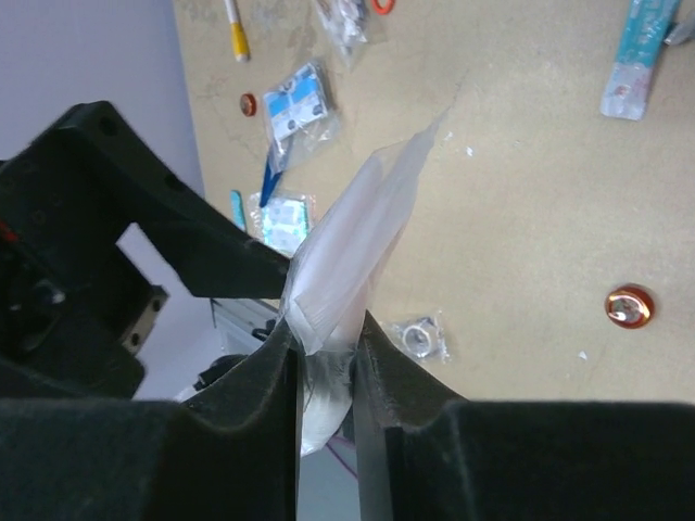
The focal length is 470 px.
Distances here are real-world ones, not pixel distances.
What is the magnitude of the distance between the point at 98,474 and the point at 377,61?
0.41 meters

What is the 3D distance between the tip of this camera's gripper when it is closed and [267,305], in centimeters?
54.7

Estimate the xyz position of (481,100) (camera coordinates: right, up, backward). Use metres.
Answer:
(0.093, 0.112, -0.333)

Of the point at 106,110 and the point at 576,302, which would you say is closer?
the point at 106,110

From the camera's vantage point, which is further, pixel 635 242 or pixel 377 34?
pixel 377 34

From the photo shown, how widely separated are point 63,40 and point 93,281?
0.55 meters

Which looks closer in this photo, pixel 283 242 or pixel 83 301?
pixel 83 301

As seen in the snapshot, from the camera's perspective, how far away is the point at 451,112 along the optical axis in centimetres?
35.4

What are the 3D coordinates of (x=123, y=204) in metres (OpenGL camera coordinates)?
(-0.096, 0.024, -0.199)

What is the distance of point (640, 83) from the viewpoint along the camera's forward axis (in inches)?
10.03

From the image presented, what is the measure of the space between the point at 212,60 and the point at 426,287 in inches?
15.89

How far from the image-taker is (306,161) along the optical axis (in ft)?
1.65

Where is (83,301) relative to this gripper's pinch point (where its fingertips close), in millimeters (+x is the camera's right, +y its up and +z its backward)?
(-102, 1, -39)

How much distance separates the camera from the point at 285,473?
7.9cm

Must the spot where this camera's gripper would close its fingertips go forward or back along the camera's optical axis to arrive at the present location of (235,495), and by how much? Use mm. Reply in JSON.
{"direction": "back", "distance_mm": 97}

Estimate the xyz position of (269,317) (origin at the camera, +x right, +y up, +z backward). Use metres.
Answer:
(-0.112, -0.082, -0.676)

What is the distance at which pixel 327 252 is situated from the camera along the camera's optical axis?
0.414 ft

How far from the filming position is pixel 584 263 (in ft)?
1.02

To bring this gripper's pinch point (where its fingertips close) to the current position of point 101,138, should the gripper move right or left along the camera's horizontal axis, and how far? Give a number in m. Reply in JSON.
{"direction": "left", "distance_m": 0.089}

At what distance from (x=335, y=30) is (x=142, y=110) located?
37.3cm

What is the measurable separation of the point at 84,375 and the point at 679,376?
32.2 centimetres

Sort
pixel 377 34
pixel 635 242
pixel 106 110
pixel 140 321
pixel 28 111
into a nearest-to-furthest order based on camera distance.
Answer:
1. pixel 106 110
2. pixel 140 321
3. pixel 635 242
4. pixel 377 34
5. pixel 28 111

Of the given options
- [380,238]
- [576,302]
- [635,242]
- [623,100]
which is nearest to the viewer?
[380,238]

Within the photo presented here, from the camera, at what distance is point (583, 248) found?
1.010ft

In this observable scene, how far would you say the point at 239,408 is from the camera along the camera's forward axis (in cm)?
7.2

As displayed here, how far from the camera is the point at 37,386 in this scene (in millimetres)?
138

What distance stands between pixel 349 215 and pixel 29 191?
0.12 meters
